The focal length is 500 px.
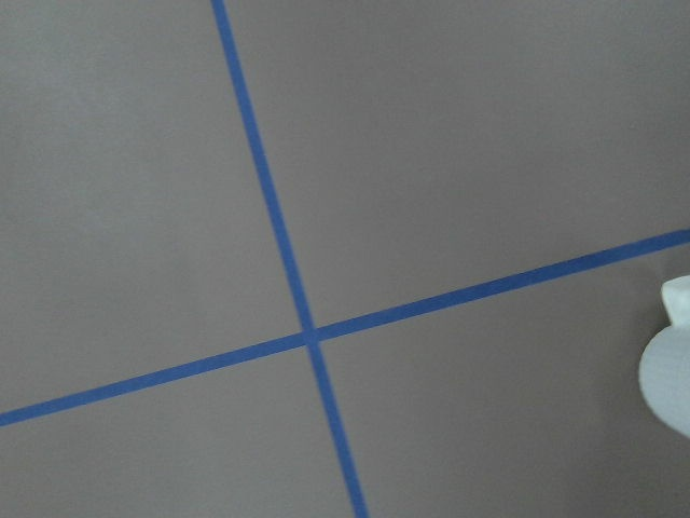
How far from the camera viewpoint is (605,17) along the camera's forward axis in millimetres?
362

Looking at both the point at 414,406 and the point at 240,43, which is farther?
the point at 240,43

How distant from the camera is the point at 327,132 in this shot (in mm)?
390

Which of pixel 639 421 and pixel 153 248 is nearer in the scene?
pixel 639 421

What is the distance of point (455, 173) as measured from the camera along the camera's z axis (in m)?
0.372

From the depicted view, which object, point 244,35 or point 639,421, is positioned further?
point 244,35

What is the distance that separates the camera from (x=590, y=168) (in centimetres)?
35.8

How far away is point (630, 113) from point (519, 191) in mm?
94

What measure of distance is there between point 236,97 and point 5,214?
0.736 feet

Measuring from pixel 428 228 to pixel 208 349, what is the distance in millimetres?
194

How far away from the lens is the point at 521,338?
358 millimetres

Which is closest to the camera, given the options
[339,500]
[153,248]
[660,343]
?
[660,343]

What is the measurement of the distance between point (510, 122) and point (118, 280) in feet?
1.082

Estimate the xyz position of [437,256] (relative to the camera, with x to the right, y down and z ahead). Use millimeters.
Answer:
(68, -4, 370)

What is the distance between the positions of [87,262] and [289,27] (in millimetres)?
252

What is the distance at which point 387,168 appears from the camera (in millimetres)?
381

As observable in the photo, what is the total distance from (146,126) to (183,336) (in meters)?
0.174

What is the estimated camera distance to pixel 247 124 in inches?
15.72

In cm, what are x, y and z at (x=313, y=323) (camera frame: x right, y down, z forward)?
(-2.5, 4.6, 38.1)

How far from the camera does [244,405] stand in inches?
15.15

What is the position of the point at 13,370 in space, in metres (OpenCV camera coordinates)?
(-0.277, 0.091, 0.417)

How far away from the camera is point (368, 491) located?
1.203 ft

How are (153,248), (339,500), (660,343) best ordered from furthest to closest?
(153,248)
(339,500)
(660,343)
